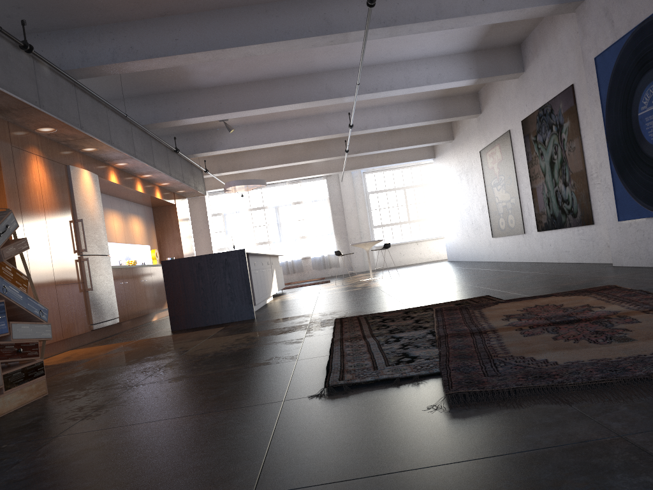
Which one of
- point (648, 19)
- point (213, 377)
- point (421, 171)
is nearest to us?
point (213, 377)

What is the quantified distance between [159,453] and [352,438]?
0.77m

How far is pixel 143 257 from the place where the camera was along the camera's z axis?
41.0 ft

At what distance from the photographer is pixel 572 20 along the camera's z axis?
815 centimetres

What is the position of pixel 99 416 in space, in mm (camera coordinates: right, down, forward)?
(-1337, 848, 3013)

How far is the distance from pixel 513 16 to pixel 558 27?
1.58 metres

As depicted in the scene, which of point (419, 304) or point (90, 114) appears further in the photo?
point (90, 114)

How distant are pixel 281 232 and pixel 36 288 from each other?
1502 cm

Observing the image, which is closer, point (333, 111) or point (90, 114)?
point (90, 114)

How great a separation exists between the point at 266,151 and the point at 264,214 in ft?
19.4

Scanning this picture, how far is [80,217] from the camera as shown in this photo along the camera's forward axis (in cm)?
776

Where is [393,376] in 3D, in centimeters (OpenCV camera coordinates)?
(22, 59, 283)

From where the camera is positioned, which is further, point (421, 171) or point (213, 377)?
point (421, 171)

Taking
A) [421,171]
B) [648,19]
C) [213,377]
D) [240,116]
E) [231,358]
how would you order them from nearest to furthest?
[213,377], [231,358], [648,19], [240,116], [421,171]

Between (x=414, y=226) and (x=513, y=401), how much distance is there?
19.8 m

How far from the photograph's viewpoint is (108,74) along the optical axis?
7.39 metres

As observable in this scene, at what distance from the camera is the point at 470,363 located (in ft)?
9.05

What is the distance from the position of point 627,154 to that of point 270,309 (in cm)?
547

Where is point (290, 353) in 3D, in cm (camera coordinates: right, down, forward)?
(-44, 71, 417)

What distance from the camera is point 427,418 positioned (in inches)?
83.7

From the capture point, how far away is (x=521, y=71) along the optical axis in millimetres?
10174

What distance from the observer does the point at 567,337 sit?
311cm

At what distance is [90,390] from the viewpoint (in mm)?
3886
